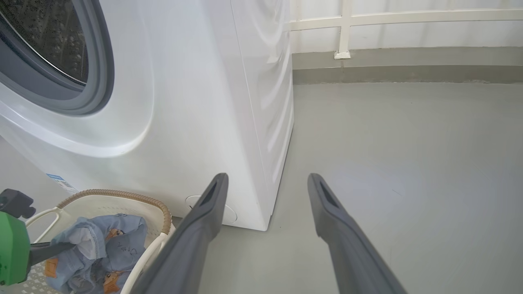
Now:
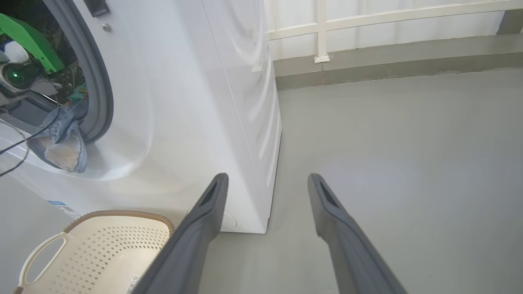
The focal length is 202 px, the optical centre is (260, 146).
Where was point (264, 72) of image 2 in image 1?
[281, 62]
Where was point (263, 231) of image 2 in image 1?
[264, 228]
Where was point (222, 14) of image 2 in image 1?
out of view
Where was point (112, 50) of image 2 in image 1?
[116, 11]
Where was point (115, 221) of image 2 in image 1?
[111, 202]
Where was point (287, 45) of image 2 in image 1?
[306, 38]
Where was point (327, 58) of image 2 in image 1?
[348, 54]
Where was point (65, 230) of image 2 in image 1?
[59, 205]
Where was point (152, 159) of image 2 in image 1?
[152, 140]
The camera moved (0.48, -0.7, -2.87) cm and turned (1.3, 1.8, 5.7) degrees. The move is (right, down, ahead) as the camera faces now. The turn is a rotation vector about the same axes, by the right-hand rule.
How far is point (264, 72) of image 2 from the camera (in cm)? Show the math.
Same point in image 1: (281, 62)
Lens distortion: small
Corrected for the turn = (281, 62) rotated by (-1.3, -1.8, -5.7) degrees = (266, 66)
Parallax in y = 66 - 72 = -6 px, too small to triangulate
Depth by eye ≈ 44.6 cm
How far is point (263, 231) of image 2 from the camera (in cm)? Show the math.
Same point in image 1: (264, 228)
Lens distortion: small
Corrected for the turn = (264, 228) rotated by (-1.3, -1.8, -5.7) degrees = (266, 233)
Parallax in x = 266 - 263 = 3 px, too small to triangulate
Depth by eye ≈ 40.4 cm
